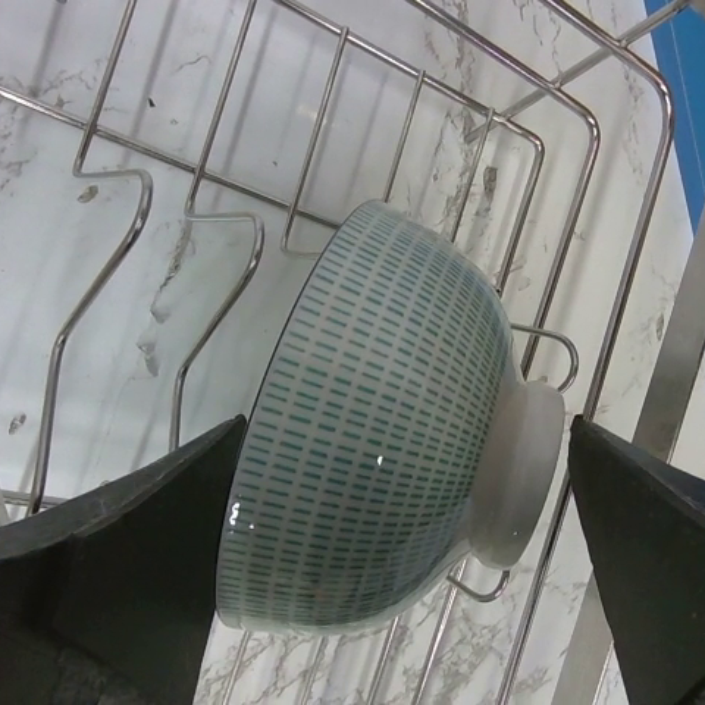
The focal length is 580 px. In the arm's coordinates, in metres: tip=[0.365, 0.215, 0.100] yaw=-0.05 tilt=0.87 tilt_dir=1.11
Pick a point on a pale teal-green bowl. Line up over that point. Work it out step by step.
Pale teal-green bowl: at (387, 470)
Going straight down, the gripper lands at: (405, 434)
Error right in the image ≈ -0.020 m
Error up in the image ≈ 0.003 m
Image right, in the arm's axes = (cos(yaw), sin(yaw)) = (cos(-0.05), sin(-0.05)) = (0.999, -0.050)
Image up, in the arm's axes = (-sin(yaw), cos(yaw)) = (0.050, 0.999)
Move = error right × image right + error up × image up = -0.020 × (0.999, -0.050) + 0.003 × (0.050, 0.999) = (-0.020, 0.004) m
New position = tip + move = (0.365, 0.215) + (-0.020, 0.004) = (0.345, 0.219) m
Length of the move = √((-0.020)² + 0.004²) = 0.02040 m
Lined up to begin with (within 0.02 m)? 0.02040 ≥ 0.02, so no
